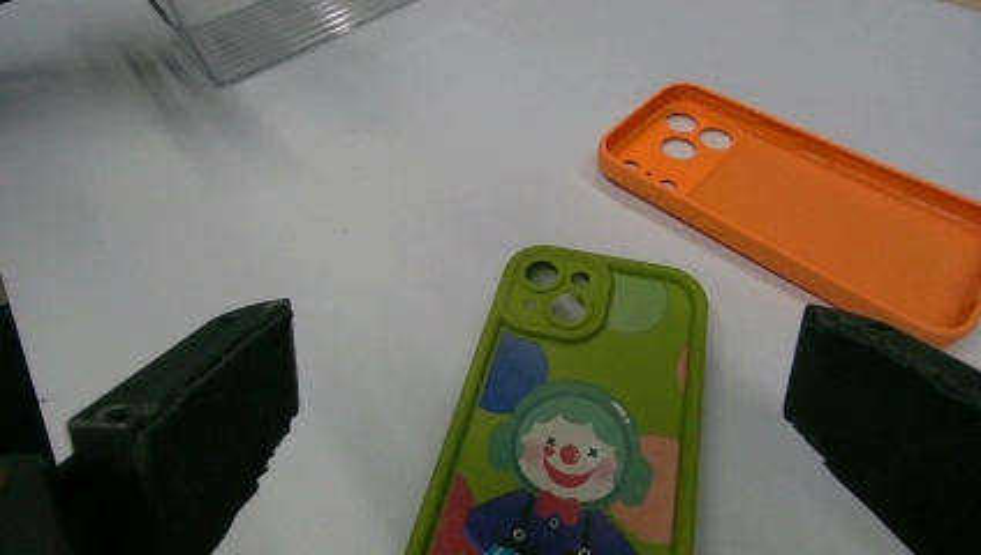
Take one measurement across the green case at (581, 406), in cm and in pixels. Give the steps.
True size ≈ 7.4 cm
Edge pixels: (460, 399), (698, 413)
Size in the image = √((698 - 460)² + (413 - 399)²) = 238 px
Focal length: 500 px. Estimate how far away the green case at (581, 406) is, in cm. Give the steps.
Distance from the camera = focal length × true size / size in the image = 500 × 7.4 / 238 = 15.5 cm
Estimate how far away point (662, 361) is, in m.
0.166
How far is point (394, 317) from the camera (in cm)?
19.9
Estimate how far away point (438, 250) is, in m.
0.217
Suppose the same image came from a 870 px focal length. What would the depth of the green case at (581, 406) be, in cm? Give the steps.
Distance from the camera = focal length × true size / size in the image = 870 × 7.4 / 238 = 27.1 cm
